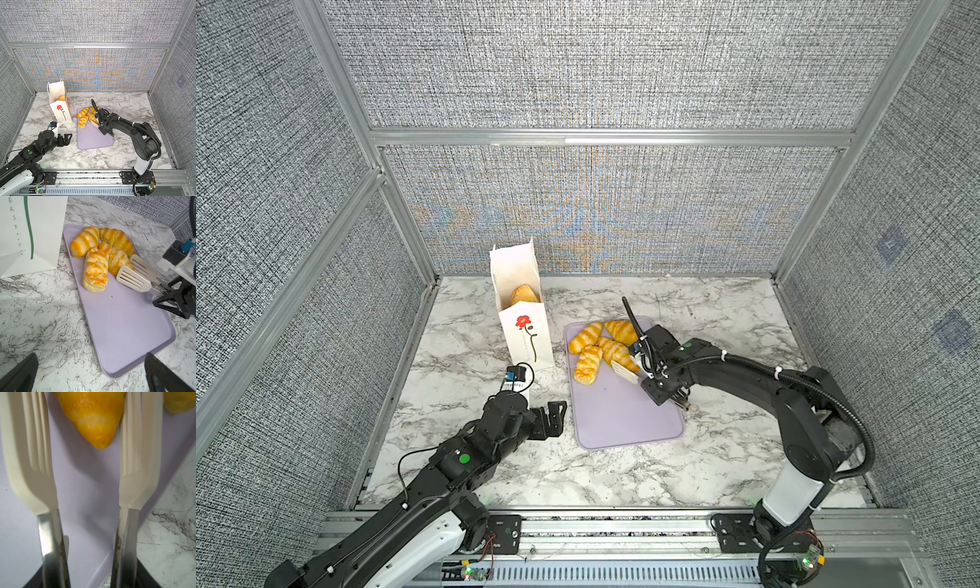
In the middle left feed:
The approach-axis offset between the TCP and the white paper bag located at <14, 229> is 11.0 centimetres.
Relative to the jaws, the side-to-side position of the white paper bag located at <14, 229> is 10.1 centimetres to the left.
